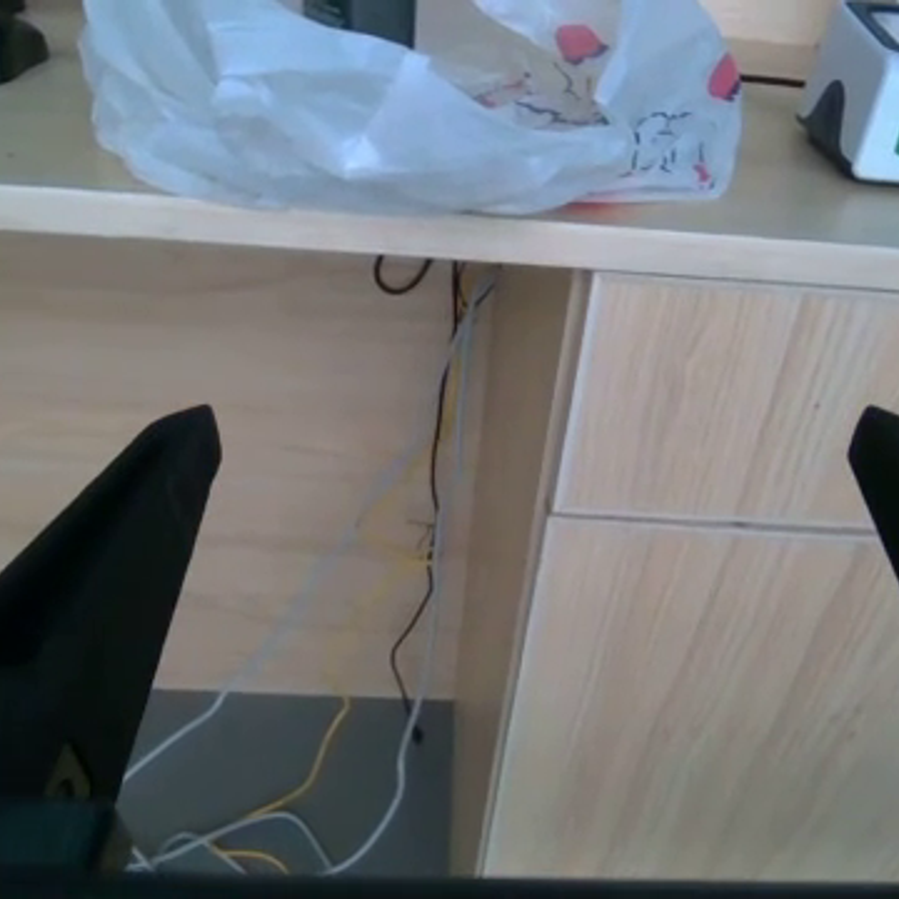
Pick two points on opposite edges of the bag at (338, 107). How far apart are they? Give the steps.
Real size ≈ 28.0 cm
Endpoints: (96, 107), (737, 107)
Size in pixels = 737 - 96 = 641 px
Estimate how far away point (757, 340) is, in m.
0.38
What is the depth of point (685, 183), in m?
0.35
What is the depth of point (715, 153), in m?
0.36
